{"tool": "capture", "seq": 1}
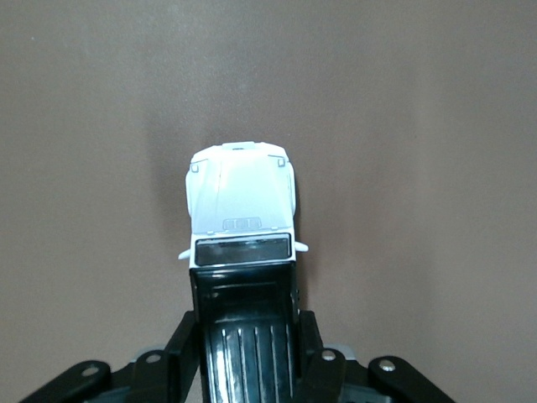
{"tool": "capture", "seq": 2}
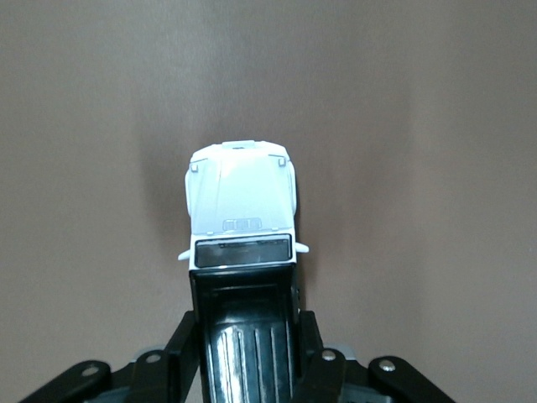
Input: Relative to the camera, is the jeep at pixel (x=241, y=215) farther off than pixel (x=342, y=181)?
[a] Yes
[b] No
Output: b
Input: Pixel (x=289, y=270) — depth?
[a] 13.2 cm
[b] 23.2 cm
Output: a
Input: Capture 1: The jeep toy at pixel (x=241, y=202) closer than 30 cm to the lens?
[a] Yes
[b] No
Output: a
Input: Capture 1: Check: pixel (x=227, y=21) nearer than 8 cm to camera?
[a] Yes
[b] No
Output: b
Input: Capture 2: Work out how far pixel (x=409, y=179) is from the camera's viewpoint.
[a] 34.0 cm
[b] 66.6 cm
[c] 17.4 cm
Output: c
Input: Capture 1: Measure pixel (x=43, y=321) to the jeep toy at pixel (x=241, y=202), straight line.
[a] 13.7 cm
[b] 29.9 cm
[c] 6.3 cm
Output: a
